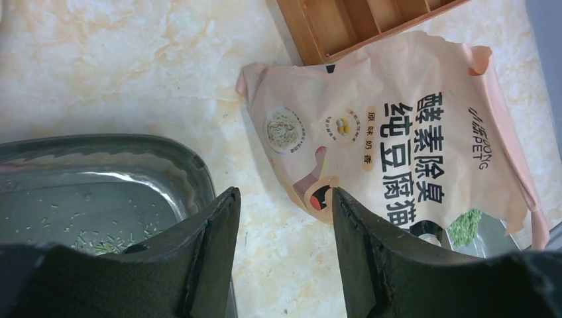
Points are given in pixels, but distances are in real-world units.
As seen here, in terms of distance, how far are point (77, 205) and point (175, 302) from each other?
307 mm

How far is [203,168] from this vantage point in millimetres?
274

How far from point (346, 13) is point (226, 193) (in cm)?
34.1

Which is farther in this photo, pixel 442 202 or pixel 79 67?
pixel 79 67

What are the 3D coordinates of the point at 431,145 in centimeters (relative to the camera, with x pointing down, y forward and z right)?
(-1.1, 22.7, 11.7)

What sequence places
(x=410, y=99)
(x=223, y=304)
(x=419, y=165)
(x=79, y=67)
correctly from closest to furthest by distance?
1. (x=223, y=304)
2. (x=410, y=99)
3. (x=419, y=165)
4. (x=79, y=67)

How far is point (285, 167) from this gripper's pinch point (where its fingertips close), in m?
0.17

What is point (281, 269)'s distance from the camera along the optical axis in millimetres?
383

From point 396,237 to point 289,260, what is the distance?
323mm

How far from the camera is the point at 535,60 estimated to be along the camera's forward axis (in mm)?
508

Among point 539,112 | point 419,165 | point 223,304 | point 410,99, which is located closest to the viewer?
point 223,304

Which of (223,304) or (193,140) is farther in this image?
(193,140)

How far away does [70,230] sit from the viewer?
11.79 inches

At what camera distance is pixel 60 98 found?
293mm

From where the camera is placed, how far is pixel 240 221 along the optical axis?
0.36 m

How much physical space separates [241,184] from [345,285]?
0.25m

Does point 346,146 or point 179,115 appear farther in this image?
point 179,115

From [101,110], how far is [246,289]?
274 millimetres

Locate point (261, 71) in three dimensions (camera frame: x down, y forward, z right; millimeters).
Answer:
(-104, 340, -29)

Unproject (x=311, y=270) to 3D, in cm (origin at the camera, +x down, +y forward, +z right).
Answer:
(15.5, 39.7, 3.6)

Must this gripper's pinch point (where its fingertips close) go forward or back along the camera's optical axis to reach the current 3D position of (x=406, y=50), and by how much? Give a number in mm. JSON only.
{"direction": "forward", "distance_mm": 52}

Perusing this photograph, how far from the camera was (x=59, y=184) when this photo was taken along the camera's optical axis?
200 mm

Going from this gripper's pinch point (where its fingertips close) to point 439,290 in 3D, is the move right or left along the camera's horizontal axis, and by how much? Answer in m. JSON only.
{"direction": "right", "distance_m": 0.027}

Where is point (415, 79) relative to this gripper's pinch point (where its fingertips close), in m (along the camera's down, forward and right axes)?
(-0.076, 0.056, 0.094)

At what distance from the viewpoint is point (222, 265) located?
110 millimetres

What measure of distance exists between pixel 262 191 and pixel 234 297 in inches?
4.99

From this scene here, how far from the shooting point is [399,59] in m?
0.21
